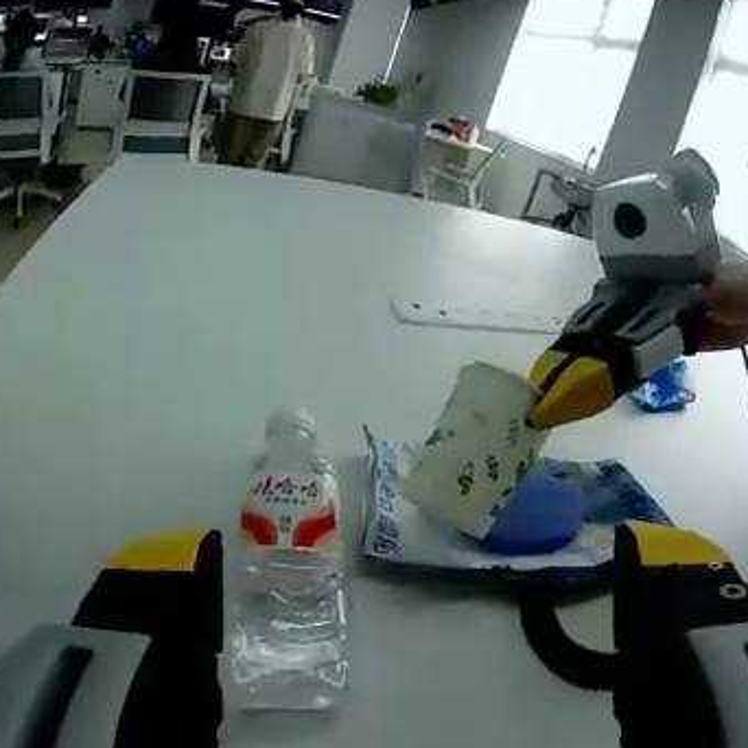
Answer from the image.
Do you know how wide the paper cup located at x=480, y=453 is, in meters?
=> About 0.053 m.
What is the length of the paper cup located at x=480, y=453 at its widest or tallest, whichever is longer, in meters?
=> Looks like 0.083 m.
